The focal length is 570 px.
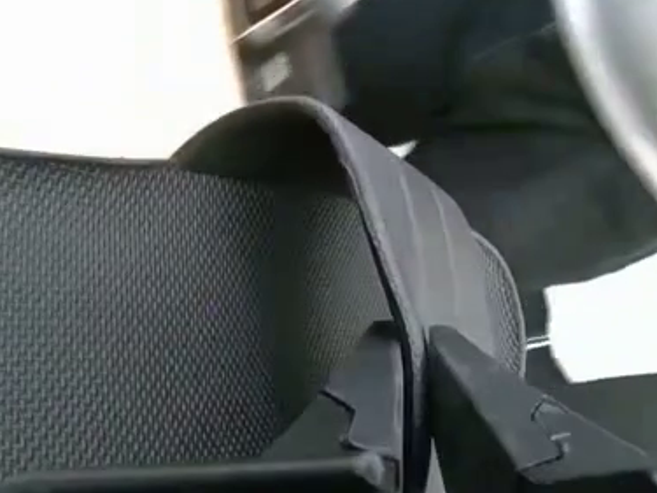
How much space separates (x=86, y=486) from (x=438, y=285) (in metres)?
0.092

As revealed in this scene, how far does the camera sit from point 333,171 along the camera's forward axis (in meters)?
0.162

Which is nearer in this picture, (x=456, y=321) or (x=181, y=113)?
(x=456, y=321)

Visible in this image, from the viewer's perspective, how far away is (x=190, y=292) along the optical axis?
0.481 ft

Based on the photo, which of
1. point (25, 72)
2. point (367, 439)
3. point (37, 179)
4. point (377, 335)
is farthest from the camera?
point (25, 72)

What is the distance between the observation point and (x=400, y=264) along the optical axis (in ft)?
0.342

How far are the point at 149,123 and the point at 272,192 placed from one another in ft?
0.220

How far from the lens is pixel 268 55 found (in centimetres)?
24.0

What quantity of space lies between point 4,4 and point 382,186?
14.3cm

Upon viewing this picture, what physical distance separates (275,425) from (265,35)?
0.162 metres

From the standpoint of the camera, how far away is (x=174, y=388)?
136 millimetres

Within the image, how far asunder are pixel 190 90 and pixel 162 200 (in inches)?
3.44

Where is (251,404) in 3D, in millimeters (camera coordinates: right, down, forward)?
(-19, 40, 144)

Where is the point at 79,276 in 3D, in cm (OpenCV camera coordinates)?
(-5.8, 0.7, 13.5)

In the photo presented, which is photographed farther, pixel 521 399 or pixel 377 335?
pixel 377 335

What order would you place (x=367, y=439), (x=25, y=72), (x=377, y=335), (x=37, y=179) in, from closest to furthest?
(x=367, y=439) < (x=377, y=335) < (x=37, y=179) < (x=25, y=72)

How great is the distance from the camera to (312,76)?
242mm

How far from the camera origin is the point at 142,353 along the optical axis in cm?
13.6

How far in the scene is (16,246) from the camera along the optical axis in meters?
0.132

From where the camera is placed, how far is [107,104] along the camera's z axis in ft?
0.638

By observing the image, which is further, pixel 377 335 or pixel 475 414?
pixel 377 335

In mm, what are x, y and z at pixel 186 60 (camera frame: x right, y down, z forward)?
(-56, -73, 227)

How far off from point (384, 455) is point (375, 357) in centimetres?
2.9
